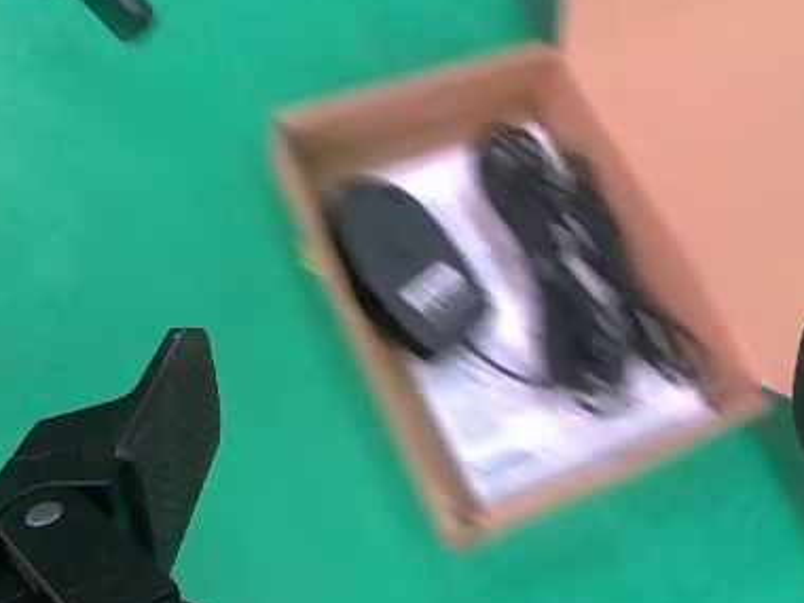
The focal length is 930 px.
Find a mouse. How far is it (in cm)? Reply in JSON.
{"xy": [417, 286], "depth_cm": 51.1}
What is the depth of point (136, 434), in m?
0.12
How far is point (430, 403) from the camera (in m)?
0.51
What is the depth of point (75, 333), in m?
0.48
